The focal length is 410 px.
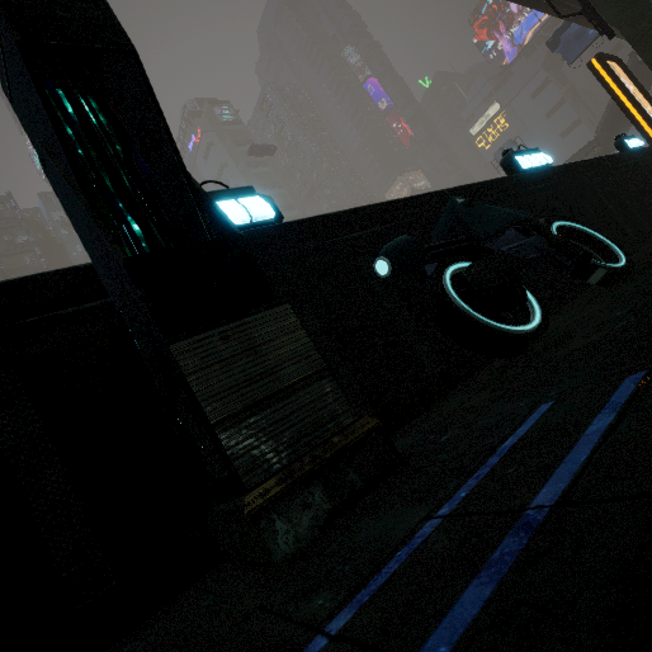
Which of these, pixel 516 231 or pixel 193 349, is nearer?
pixel 193 349

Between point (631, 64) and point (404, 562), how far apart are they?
167 feet

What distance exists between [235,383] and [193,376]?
0.58 feet

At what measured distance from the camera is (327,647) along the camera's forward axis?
775mm

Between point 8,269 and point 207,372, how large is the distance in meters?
66.3

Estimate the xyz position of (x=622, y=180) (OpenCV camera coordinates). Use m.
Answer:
(5.77, -2.81, 8.22)

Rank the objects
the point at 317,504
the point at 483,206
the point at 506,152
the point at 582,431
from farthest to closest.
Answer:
the point at 506,152 → the point at 483,206 → the point at 317,504 → the point at 582,431

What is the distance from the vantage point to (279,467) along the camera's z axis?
1649 millimetres

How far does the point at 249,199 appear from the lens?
11.5 feet

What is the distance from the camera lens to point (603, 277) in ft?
13.5

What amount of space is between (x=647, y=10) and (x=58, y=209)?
68730 millimetres

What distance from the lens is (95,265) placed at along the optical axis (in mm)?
2120

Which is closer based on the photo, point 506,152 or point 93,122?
point 93,122

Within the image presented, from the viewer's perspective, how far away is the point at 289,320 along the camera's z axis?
6.63ft

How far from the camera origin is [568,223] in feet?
15.5

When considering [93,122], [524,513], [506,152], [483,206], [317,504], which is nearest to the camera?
[524,513]

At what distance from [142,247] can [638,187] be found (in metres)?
10.0

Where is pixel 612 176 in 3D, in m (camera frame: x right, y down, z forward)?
(5.43, -2.81, 8.02)

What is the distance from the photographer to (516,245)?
12.0 feet

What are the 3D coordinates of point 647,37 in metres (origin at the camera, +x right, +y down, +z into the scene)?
(8.66, -7.75, 11.64)

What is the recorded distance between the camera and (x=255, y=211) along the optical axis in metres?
3.42

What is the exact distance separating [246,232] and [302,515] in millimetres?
2408
